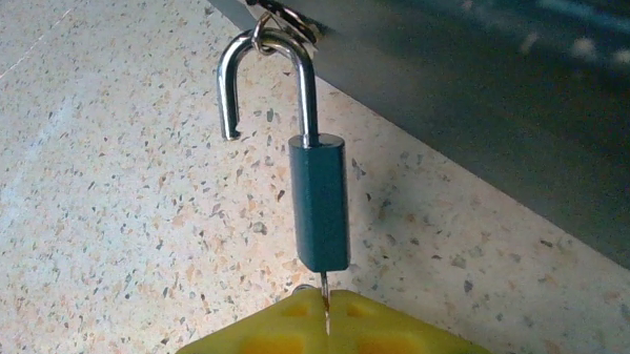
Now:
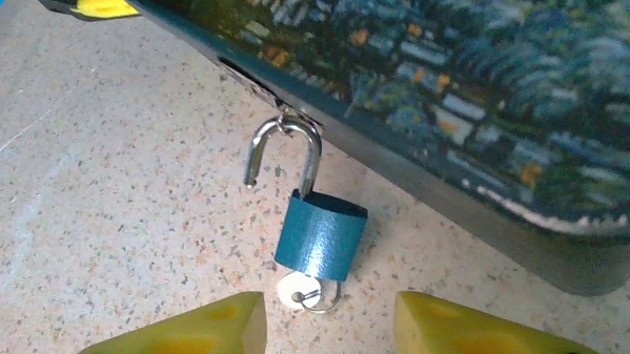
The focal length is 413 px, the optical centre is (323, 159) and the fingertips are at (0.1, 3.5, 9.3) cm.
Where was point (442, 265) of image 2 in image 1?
[477, 227]
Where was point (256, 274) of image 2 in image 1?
[241, 238]
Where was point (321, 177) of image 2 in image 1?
[322, 120]
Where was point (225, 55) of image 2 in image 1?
out of view
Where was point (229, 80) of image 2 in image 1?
[216, 13]
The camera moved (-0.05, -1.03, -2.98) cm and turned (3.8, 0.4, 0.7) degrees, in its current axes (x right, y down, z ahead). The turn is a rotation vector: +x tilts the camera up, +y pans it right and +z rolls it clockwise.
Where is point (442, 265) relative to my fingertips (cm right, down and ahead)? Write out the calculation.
In image 1: (477, 227)
Lens distortion: small
Without the rotation = (477, 227) rotated by (-3.8, -0.4, -0.7) degrees = (477, 253)
Parallax in x = 477 − 442 = 35 px
Pixels from centre = 477 − 323 = 154 px
Depth = (focal length × move right − pixels from centre × move ahead) / parallax = (413 × (-0.05) − 154 × (-2.98)) / 35 = (-20.65 − (-458.92)) / 35 = 438.27 / 35 = 12.5 cm
Right of the camera = (x − centre x) × depth / focal length = (442 − 323) × 12.5 / 413 = 3.6 cm
Down from the camera = (y − centre y) × depth / focal length = (265 − 159) × 12.5 / 413 = 3.2 cm
From the fingertips = (right, down, depth) − fingertips = (3.6, 3.2, 12.5) − (0.1, 3.5, 9.3) = (3.5, -0.3, 3.2) cm
Would the fingertips close on that exact spot? no
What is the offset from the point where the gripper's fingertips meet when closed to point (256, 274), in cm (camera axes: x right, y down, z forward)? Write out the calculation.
In image 1: (241, 238)
Lens distortion: small
Without the rotation = (241, 238) rotated by (-3.8, -0.4, -0.7) degrees = (238, 268)
Parallax in x = 238 − 256 = -18 px
Pixels from centre = 238 − 323 = -85 px
Depth = (focal length × move right − pixels from centre × move ahead) / parallax = (413 × (-0.05) − (-85) × (-2.98)) / (-18) = (-20.65 − 253.3) / (-18) = -273.95 / (-18) = 15.2 cm
Right of the camera = (x − centre x) × depth / focal length = (256 − 323) × 15.2 / 413 = -2.5 cm
Down from the camera = (y − centre y) × depth / focal length = (274 − 159) × 15.2 / 413 = 4.2 cm
From the fingertips = (right, down, depth) − fingertips = (-2.5, 4.2, 15.2) − (0.1, 3.5, 9.3) = (-2.6, 0.7, 5.9) cm
Would the fingertips close on that exact spot? no
